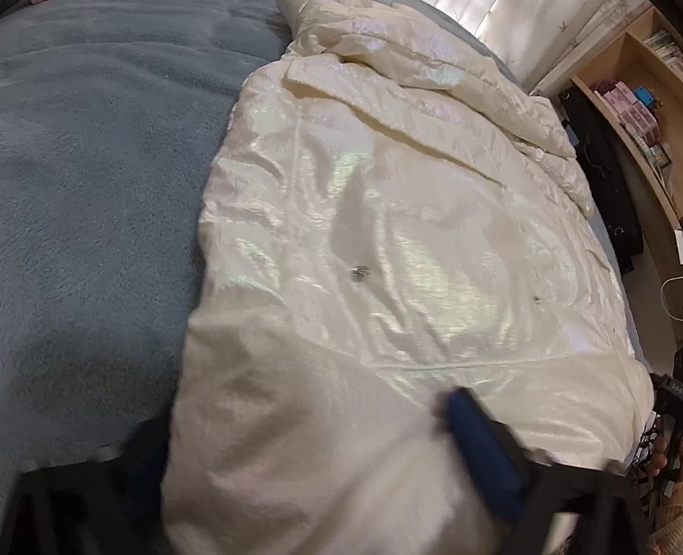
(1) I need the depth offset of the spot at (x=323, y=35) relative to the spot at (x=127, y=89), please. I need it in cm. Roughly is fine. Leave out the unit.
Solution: 9
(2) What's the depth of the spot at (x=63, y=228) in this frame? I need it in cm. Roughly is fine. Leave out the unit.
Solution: 7
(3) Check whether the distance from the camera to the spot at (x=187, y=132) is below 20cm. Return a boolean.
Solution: True
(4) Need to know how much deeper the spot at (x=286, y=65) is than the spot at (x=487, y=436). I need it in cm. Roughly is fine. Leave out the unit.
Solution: 8
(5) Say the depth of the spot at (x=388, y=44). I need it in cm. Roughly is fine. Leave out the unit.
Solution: 20
